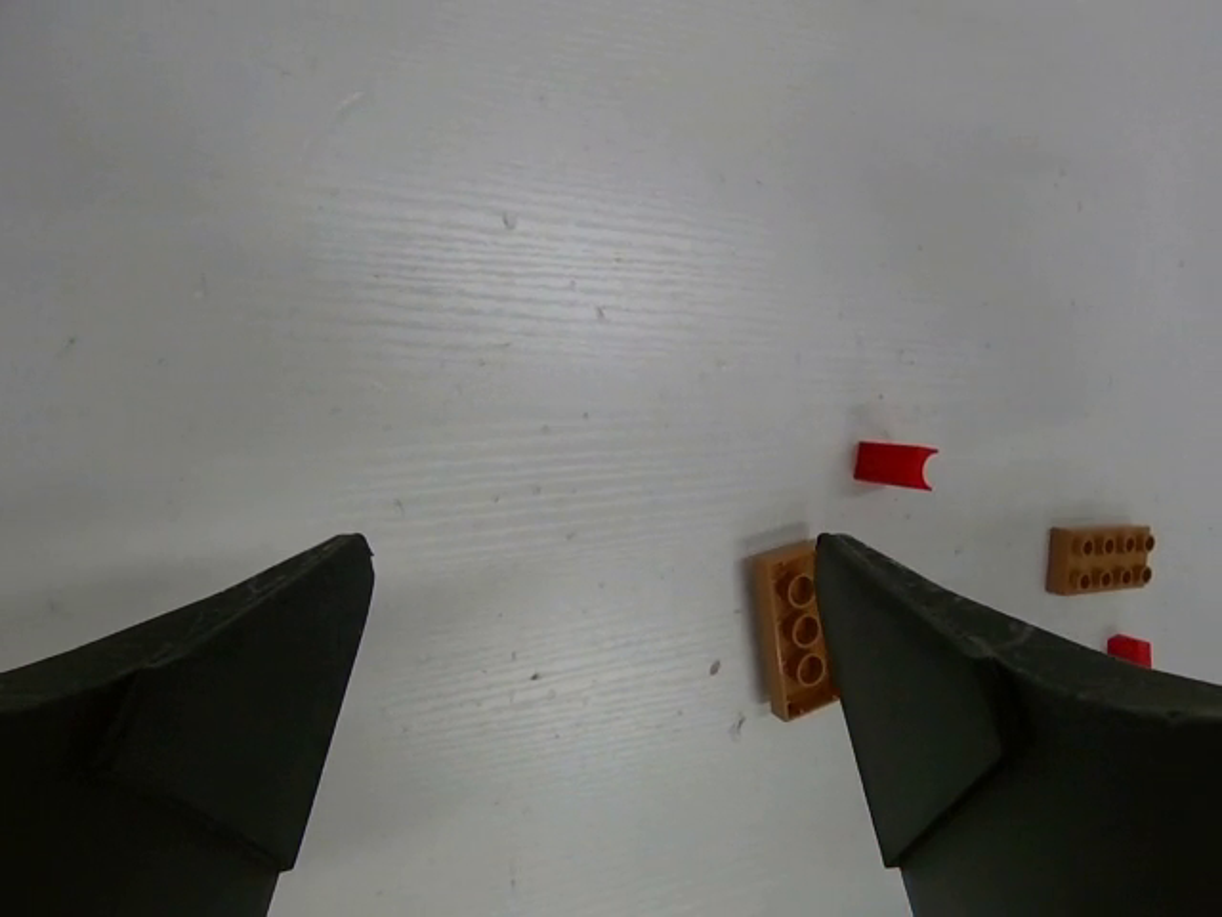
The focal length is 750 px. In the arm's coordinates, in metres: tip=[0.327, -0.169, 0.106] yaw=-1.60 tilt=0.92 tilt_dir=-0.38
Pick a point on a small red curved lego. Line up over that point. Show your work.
Small red curved lego: pixel (884, 463)
Going straight down, the gripper lands at: (473, 510)
Error right in the picture ≈ 0.156 m
Error up in the picture ≈ 0.012 m
Picture right, in the arm's axes = (cos(yaw), sin(yaw)) = (cos(-1.60), sin(-1.60)) = (-0.029, -1.000)
Picture up, in the arm's axes = (-sin(yaw), cos(yaw)) = (1.000, -0.029)
Move = error right · picture right + error up · picture up = 0.156 · (-0.029, -1.000) + 0.012 · (1.000, -0.029) = (0.007, -0.156) m
Goal = tip + move = (0.327, -0.169) + (0.007, -0.156) = (0.334, -0.325) m
Length of the move = √(0.007² + (-0.156)²) = 0.156 m
Lined up before moving (within 0.02 m)? 0.156 ≥ 0.02, so no
